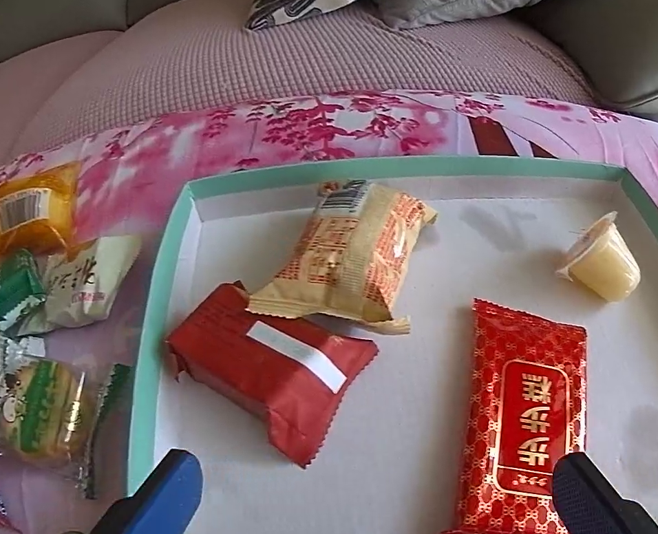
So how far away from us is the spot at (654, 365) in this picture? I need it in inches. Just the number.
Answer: 6.6
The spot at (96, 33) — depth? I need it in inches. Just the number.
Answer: 28.9
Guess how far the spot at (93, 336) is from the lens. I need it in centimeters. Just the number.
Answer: 20.4
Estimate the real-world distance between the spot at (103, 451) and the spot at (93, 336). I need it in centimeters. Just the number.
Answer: 6.6
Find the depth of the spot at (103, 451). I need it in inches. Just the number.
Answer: 6.5
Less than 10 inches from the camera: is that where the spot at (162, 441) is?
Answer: yes
